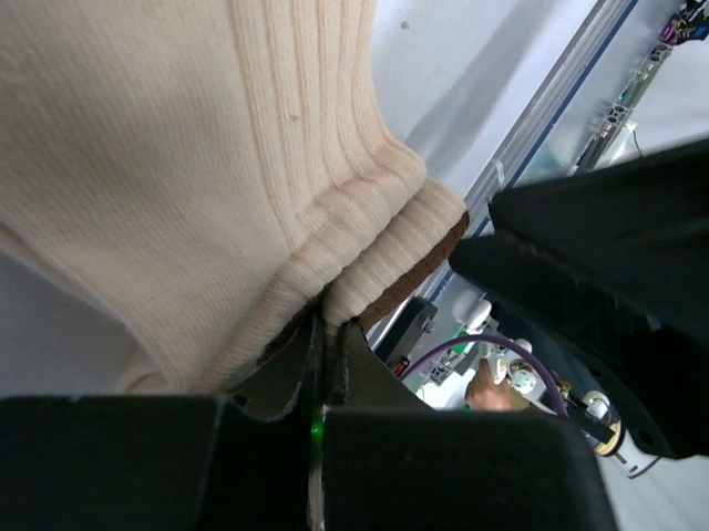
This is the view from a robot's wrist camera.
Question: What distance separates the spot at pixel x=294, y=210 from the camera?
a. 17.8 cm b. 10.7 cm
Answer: b

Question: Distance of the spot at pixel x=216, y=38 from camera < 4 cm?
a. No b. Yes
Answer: a

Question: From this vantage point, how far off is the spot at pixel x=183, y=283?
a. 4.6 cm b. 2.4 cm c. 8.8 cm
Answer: c

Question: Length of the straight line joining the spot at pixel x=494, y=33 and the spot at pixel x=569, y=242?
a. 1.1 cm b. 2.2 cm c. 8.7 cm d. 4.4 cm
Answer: c

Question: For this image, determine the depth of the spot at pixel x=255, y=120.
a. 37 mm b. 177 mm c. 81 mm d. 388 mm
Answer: c

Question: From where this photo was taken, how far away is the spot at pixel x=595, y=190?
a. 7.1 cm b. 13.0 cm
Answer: b

